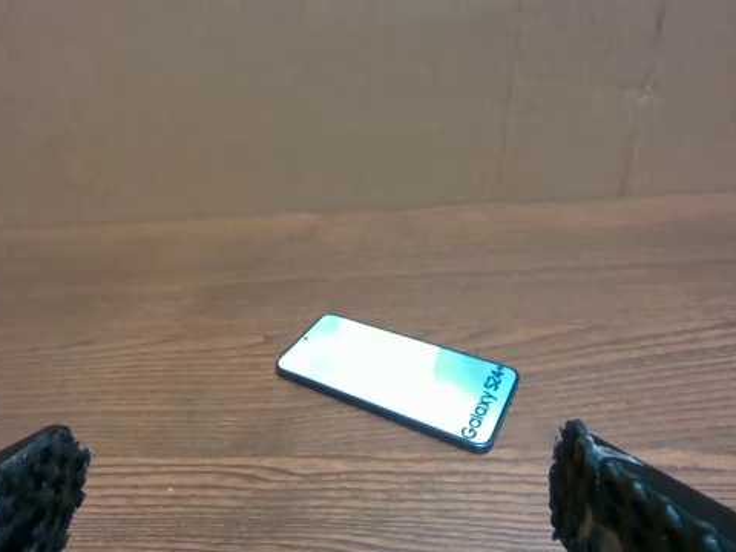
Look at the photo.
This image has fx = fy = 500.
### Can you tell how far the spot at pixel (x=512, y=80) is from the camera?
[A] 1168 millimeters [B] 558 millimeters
B

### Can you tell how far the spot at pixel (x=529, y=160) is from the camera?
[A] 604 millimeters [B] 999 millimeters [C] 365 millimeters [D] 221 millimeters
A

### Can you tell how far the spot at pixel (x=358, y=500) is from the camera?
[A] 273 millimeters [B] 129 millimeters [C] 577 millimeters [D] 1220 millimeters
A

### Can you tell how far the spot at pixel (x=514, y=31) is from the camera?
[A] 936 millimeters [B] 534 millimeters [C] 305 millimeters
B

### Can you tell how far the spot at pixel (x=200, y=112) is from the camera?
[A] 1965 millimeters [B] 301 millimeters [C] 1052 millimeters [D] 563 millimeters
D

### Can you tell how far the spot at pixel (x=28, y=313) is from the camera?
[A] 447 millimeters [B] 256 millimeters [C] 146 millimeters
A

